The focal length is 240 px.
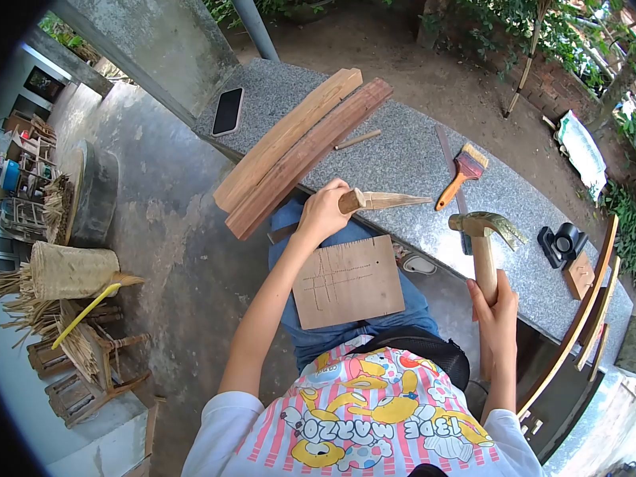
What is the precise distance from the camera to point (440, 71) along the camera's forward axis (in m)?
1.47

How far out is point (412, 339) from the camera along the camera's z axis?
36.9 centimetres

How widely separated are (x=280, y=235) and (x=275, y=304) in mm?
177

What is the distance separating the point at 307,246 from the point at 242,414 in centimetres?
26.9

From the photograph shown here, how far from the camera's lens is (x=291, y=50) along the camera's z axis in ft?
5.62

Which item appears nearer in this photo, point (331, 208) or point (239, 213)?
point (331, 208)

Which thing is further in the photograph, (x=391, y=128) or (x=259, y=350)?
(x=391, y=128)

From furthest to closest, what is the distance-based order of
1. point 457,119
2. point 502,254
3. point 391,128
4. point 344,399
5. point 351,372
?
point 457,119, point 391,128, point 502,254, point 351,372, point 344,399

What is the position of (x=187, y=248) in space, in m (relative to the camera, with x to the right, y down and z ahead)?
(-0.726, 0.052, 1.216)

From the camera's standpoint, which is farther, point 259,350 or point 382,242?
point 382,242

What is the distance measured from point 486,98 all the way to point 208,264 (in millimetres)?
2350

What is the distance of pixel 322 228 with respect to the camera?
1.305ft

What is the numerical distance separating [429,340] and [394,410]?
7.31 inches

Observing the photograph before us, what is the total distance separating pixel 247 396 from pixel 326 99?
57.2 cm

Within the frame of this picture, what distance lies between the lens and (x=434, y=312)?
3.260 feet

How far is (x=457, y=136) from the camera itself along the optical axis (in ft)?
1.51

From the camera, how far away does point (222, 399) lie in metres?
0.25

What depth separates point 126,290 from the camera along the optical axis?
1.27 metres

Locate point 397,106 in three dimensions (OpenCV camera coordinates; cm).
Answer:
(18.1, -31.4, 49.4)

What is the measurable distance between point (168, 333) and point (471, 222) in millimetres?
1560

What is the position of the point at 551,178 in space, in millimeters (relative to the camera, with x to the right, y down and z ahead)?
(1865, -509, 1233)

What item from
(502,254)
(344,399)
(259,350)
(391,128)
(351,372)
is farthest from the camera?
(391,128)

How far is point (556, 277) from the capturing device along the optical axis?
373 millimetres
